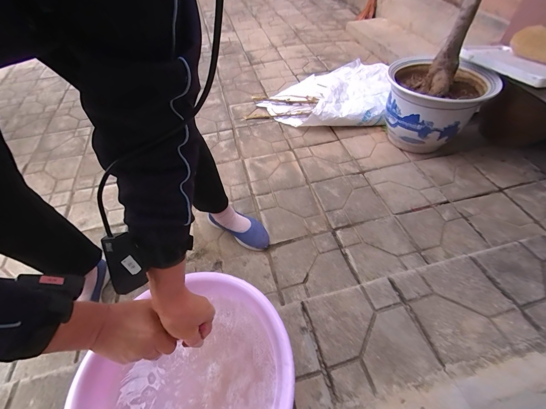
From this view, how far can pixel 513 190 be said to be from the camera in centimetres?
96.5

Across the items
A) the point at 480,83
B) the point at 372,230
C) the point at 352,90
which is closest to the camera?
the point at 372,230

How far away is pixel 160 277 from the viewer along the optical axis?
330 millimetres

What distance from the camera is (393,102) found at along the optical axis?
105.5 centimetres

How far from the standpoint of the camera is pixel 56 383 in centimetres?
53.8

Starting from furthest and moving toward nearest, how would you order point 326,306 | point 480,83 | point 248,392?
point 480,83
point 326,306
point 248,392

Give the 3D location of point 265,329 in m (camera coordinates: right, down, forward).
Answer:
(-0.014, 0.250, 0.508)

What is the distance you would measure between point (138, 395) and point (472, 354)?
0.663 meters

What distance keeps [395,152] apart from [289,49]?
4.463ft

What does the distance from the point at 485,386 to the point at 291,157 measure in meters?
0.946

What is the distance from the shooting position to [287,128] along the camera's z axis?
51.25 inches

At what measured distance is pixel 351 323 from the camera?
1.928 ft

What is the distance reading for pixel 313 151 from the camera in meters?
1.194

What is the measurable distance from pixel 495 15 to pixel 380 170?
134.8 cm

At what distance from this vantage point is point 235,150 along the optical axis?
122.6 centimetres

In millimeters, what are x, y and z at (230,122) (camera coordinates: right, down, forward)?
(-230, -443, 1375)

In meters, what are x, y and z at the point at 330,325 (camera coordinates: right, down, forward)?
(0.133, 0.280, 0.588)

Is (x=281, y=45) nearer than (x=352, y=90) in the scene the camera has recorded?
No

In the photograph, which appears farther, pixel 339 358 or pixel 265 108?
pixel 265 108

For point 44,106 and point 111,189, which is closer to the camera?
point 111,189

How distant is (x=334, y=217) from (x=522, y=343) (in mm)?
562

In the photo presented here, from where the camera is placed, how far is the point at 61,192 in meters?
1.057

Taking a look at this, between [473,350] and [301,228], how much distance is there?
54.8 centimetres
